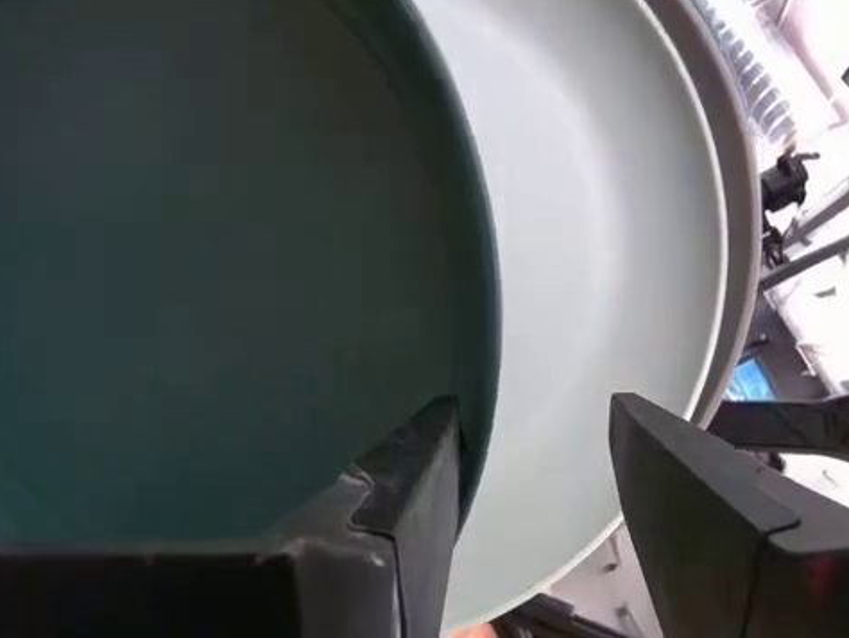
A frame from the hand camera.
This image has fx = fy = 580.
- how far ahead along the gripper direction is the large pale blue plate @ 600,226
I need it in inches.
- 3.6 inches
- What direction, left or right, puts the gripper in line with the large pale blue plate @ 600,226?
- right
